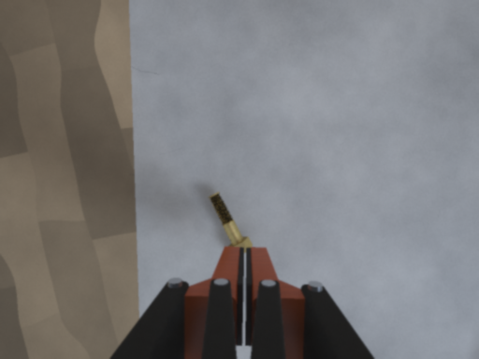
The lateral shift required before the jaws line up with the point at (313, 174) is 4 cm right.
The left/right gap between the gripper fingers and the bolt measures 1 cm left.
The remaining forward travel before the fingers are even with the point at (130, 112) is 4 cm.
Getting the TCP in line with the point at (3, 208) takes 16 cm left and 2 cm up.
The approach depth from the fingertips to the bolt is about 3 cm.
